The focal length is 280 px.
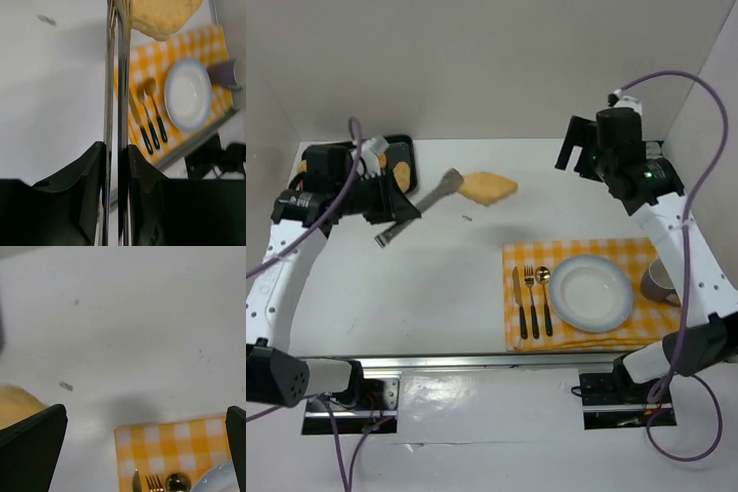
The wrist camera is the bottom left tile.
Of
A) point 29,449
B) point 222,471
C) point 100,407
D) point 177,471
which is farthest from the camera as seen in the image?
point 100,407

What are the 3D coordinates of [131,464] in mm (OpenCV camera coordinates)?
(14, 160, 463)

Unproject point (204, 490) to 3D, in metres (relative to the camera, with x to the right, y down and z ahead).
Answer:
(0.117, 0.176, 0.386)

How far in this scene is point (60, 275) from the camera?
0.596 metres

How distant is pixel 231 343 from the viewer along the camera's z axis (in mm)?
444

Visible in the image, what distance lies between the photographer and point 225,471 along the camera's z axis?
1.244ft

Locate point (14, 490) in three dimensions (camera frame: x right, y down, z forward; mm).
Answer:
(-39, 43, 103)

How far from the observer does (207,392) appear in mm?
444

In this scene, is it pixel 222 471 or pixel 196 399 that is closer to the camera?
pixel 222 471

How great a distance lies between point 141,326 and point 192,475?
0.885ft

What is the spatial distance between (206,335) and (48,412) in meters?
0.379

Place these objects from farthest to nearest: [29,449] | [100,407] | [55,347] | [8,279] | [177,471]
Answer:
[8,279]
[55,347]
[100,407]
[177,471]
[29,449]

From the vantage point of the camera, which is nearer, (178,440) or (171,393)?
(178,440)

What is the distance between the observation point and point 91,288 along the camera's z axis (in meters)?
0.564

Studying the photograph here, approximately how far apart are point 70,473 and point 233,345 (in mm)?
362

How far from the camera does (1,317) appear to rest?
635mm

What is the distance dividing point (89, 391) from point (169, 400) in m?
0.150

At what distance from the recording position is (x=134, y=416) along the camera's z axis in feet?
1.585

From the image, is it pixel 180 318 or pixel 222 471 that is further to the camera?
pixel 180 318

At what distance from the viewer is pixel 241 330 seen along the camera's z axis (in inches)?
17.41

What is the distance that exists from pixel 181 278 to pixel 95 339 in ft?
0.638

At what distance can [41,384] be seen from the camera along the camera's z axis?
1.858ft

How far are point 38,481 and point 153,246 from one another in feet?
1.650
